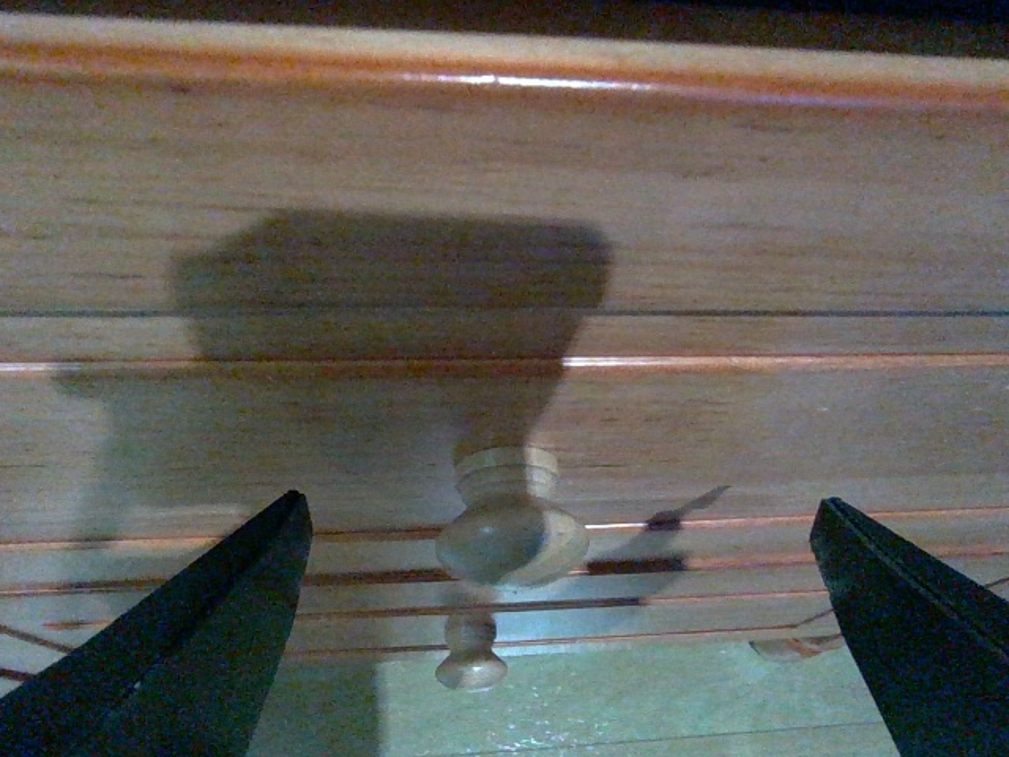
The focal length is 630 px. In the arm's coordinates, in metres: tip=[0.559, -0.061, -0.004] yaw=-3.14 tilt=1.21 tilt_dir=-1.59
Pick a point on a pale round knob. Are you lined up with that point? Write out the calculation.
Pale round knob: pixel (470, 669)
Where the gripper would land if lowered vertically: (559, 520)
Gap right in the image ≈ -0.007 m
Gap up in the image ≈ 0.015 m, after correcting for the viewing angle (in raw pixels, the point is below the landing spot)
Image right, in the arm's axes = (cos(yaw), sin(yaw)) = (cos(-3.14), sin(-3.14)) = (-1.000, -0.002)
Image up, in the arm's axes = (-sin(yaw), cos(yaw)) = (0.002, -1.000)
Move = gap right × image right + gap up × image up = -0.007 × (-1.000, -0.002) + 0.015 × (0.002, -1.000) = (0.007, -0.015) m
Goal = tip + move = (0.559, -0.061) + (0.007, -0.015) = (0.566, -0.076) m
Distance to move = √(0.007² + (-0.015)²) = 0.017 m
Lined up (within 0.02 m)? 0.017 < 0.02, so yes
